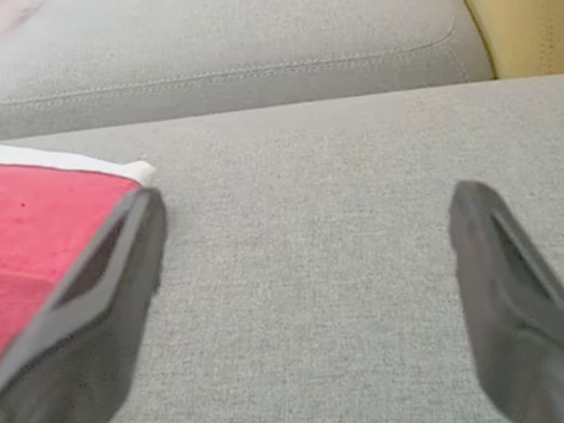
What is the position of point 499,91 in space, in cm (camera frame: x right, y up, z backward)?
(15.1, 8.3, -48.4)

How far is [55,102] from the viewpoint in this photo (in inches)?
27.78

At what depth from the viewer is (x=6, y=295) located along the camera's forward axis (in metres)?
0.291

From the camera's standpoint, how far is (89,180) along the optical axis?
36.9 cm

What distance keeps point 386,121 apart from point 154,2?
16.92 inches

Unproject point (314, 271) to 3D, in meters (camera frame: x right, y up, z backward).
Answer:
(0.015, -0.028, -0.336)

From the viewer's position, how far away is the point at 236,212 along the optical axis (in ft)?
1.270

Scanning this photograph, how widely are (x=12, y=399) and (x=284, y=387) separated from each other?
22.1 centimetres

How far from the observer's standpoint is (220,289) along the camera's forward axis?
0.337 m

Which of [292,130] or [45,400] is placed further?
[292,130]

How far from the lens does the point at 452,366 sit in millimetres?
280

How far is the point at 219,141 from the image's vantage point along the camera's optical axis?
18.50 inches

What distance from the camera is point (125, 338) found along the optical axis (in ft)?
0.289

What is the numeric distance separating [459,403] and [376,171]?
16.1 centimetres

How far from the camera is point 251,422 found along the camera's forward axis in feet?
0.909

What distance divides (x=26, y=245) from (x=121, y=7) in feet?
1.716

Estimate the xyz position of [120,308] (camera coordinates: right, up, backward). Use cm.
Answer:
(-2.0, -1.2, -8.7)

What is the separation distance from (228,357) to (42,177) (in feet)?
0.481

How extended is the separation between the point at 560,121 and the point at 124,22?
1.665ft
